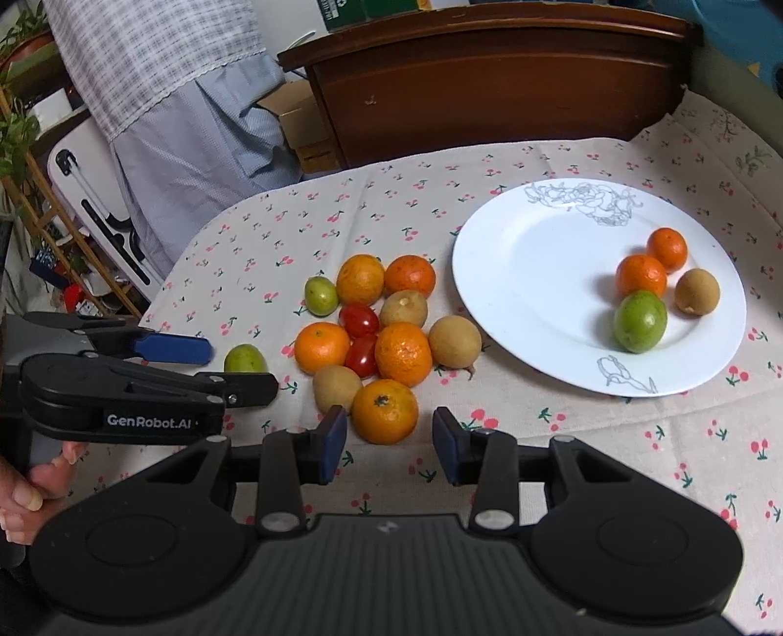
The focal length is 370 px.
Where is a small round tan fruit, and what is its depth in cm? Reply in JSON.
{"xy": [697, 292], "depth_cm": 15.0}
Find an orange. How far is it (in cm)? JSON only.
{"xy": [384, 414], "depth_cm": 16.2}
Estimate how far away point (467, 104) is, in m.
0.357
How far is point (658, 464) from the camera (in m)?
0.125
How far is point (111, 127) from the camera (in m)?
0.463
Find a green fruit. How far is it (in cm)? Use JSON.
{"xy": [640, 316], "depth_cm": 15.0}
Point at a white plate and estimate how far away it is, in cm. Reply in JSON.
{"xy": [537, 257], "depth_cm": 22.9}
